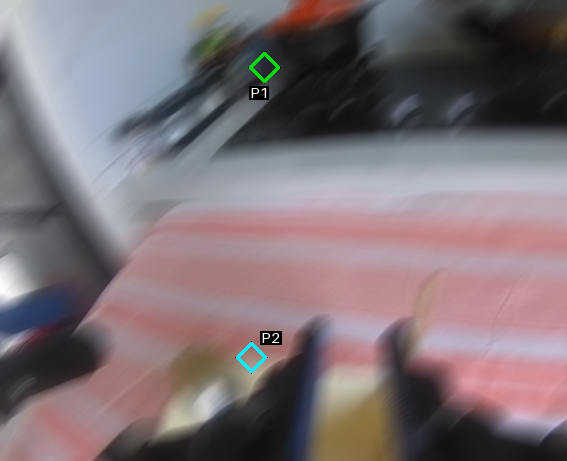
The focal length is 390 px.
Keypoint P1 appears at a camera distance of 40.9 inches.
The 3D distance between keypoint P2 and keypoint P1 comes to 34.9 inches.
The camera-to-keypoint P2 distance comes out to 15.2 inches.
